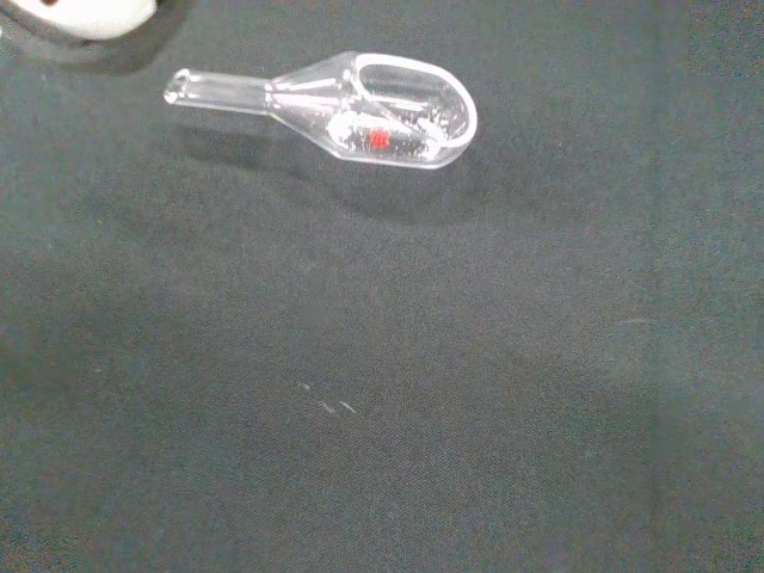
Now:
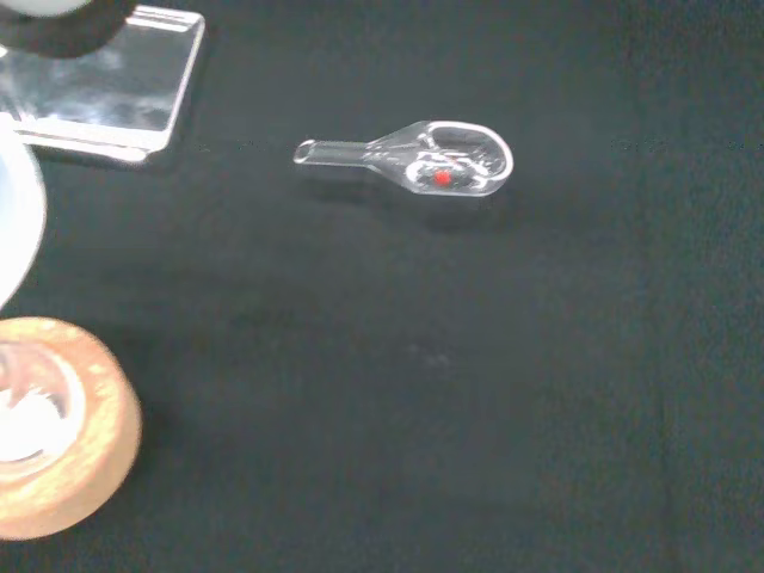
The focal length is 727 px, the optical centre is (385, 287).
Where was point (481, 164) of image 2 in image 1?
[435, 122]
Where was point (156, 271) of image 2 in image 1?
out of view
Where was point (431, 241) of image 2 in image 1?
[354, 229]
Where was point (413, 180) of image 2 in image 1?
[337, 140]
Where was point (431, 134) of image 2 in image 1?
[359, 73]
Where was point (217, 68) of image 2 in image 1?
out of view
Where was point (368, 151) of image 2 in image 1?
[271, 91]
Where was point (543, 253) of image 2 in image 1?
[510, 255]
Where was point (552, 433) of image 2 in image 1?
[497, 527]
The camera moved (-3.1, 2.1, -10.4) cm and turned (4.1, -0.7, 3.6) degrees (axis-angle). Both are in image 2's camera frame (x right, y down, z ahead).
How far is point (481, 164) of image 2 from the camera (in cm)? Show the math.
In image 1: (435, 122)
Lens distortion: small
Corrected for the turn = (435, 122) rotated by (-4.1, 0.7, -3.6) degrees = (434, 173)
Disparity in x = 434 - 481 = -47 px
Pixels from centre = 434 - 385 = 49 px
Depth = (focal length * move right - pixels from centre * move ahead) / disparity = (727 * (-3.1) - 49 * (-10.4)) / (-47) = (-2253.7 - (-509.6)) / (-47) = -1744.1 / (-47) = 37.1 cm
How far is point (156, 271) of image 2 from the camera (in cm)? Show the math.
In image 1: out of view, so can't triangulate
Estimated depth: about 33.4 cm
